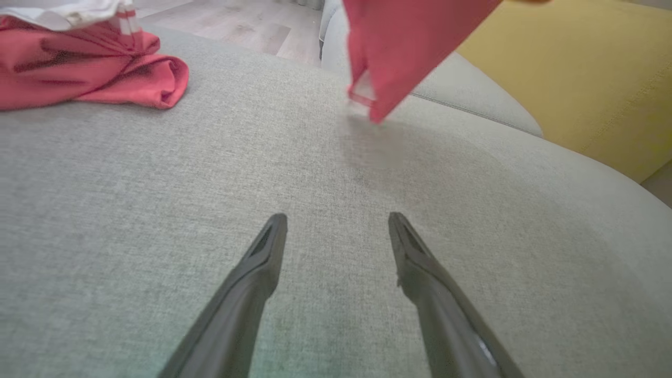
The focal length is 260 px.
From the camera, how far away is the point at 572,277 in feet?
0.58

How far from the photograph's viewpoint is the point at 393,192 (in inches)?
7.15

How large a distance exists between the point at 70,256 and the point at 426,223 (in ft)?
0.60

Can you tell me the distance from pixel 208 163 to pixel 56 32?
0.388ft

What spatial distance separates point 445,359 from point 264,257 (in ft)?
0.18

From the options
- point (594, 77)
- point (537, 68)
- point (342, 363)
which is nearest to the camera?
point (342, 363)

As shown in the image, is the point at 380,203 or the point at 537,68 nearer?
the point at 380,203

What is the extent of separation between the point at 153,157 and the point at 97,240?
56 mm

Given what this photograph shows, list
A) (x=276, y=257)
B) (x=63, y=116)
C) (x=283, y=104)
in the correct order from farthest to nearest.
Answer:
(x=283, y=104) → (x=63, y=116) → (x=276, y=257)

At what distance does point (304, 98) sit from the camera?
24.5 cm

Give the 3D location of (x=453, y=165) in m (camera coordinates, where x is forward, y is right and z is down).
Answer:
(0.231, 0.106, -0.032)

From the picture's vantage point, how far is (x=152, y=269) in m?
0.11

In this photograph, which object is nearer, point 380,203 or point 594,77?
point 380,203

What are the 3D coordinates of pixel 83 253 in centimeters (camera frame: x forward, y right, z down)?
(10.5, -10.8, 2.3)

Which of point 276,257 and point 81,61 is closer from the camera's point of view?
point 276,257

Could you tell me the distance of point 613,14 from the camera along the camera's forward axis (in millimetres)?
595

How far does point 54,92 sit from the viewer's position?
150mm

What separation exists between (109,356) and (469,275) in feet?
0.57

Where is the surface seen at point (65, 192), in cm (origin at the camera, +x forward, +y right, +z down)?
(11.8, -13.1, -0.4)

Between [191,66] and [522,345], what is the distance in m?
0.33

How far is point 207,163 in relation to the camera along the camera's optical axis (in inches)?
6.05

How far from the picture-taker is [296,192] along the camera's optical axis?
0.16 metres

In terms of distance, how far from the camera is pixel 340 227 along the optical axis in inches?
5.88
